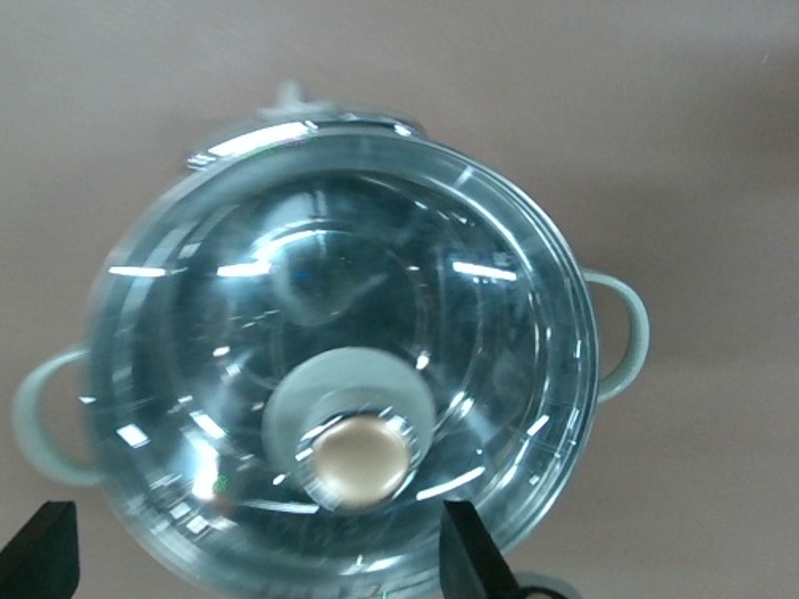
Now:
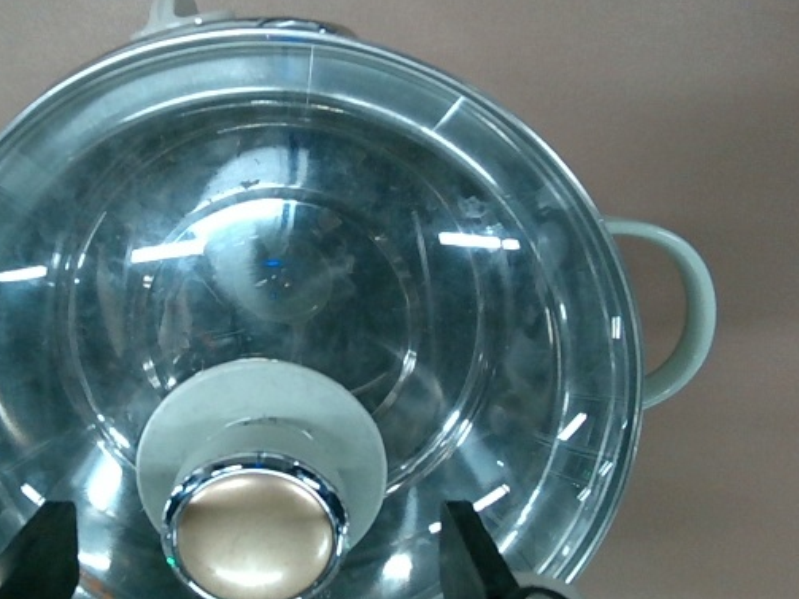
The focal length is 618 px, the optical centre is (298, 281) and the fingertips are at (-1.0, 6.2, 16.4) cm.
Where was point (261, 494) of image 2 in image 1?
[366, 434]
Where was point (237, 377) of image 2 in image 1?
[343, 358]
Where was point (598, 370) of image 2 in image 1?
[569, 373]
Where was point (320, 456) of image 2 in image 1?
[401, 409]
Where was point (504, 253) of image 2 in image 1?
[502, 281]
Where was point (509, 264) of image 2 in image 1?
[505, 290]
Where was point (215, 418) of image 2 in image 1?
[328, 385]
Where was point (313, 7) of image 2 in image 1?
[373, 84]
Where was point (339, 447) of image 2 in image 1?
[408, 406]
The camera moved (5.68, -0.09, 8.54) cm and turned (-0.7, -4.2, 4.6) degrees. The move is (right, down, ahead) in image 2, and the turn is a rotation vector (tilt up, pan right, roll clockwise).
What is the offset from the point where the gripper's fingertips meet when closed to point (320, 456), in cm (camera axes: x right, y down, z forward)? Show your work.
Match in image 1: (401, 409)
Lens distortion: small
With the camera's turn undone = (401, 409) rotated by (0.7, 4.2, -4.6) degrees = (458, 392)
Disparity in x = 458 - 320 = 138 px
Pixels from centre = 458 - 298 = 160 px
Depth = (focal length * move right - pixels from centre * move ahead) / disparity = (618 * 5.68 - 160 * 8.54) / 138 = (3510.24 - 1366.4) / 138 = 2143.84 / 138 = 15.5 cm
Right of the camera = (x - centre x) * depth / focal length = (320 - 298) * 15.5 / 618 = 0.6 cm
Down from the camera = (y - centre y) * depth / focal length = (456 - 281) * 15.5 / 618 = 4.4 cm
Offset = (right, down, depth) - fingertips = (0.6, 4.4, 15.5) - (-1.0, 6.2, 16.4) = (1.6, -1.8, -0.9) cm
Between the fingers? no
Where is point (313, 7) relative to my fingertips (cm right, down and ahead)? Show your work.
Match in image 1: (373, 84)
Lens distortion: small
With the camera's turn undone = (373, 84) rotated by (0.7, 4.2, -4.6) degrees = (403, 66)
Disparity in x = 403 - 313 = 90 px
Pixels from centre = 403 - 298 = 105 px
Depth = (focal length * move right - pixels from centre * move ahead) / disparity = (618 * 5.68 - 105 * 8.54) / 90 = (3510.24 - 896.7) / 90 = 2613.54 / 90 = 29.0 cm
Right of the camera = (x - centre x) * depth / focal length = (313 - 298) * 29.0 / 618 = 0.7 cm
Down from the camera = (y - centre y) * depth / focal length = (7 - 281) * 29.0 / 618 = -12.9 cm
Offset = (right, down, depth) - fingertips = (0.7, -12.9, 29.0) - (-1.0, 6.2, 16.4) = (1.7, -19.1, 12.6) cm
Between the fingers? no
